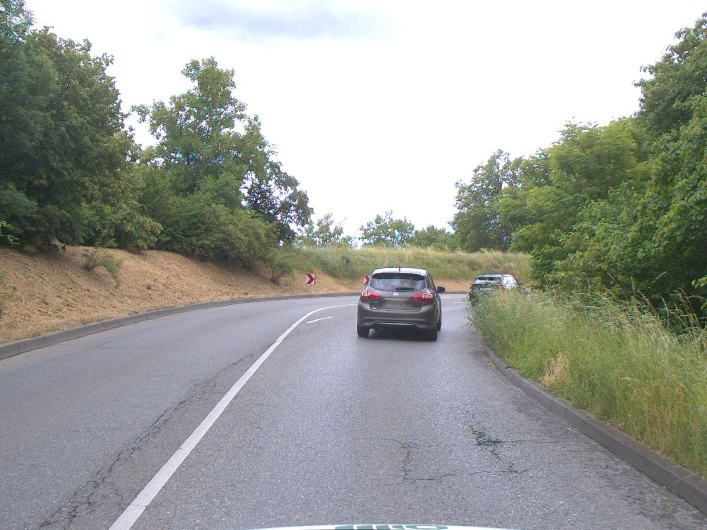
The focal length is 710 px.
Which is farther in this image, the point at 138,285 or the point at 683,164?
the point at 138,285

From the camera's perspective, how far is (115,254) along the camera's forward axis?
25.9 metres

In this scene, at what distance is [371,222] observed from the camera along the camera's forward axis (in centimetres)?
7987

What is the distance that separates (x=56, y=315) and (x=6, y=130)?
18.7 ft

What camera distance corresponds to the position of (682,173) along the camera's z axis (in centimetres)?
1009

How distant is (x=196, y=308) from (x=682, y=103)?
49.4ft

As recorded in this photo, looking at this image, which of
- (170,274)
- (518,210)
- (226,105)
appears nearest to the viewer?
(518,210)

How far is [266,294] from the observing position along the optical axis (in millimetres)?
31523

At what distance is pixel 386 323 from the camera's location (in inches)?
587

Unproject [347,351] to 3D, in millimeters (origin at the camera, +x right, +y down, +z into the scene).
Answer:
(-101, 1484, 12876)

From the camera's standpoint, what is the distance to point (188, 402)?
7.86 metres

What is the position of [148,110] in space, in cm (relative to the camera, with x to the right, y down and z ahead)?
(-1140, -820, 3968)

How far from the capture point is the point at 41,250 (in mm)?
21237

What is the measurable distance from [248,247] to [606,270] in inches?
963

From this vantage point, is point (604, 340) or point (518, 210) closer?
point (604, 340)

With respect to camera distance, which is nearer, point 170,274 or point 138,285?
point 138,285

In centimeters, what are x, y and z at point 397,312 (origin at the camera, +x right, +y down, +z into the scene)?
(90, 94, 1483)

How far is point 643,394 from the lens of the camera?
246 inches

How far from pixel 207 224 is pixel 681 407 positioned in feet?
95.8

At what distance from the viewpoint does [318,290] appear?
131 ft

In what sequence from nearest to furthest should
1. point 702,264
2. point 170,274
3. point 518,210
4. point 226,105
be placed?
point 702,264, point 518,210, point 170,274, point 226,105

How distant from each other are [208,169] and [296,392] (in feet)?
105

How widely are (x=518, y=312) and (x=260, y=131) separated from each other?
2944cm
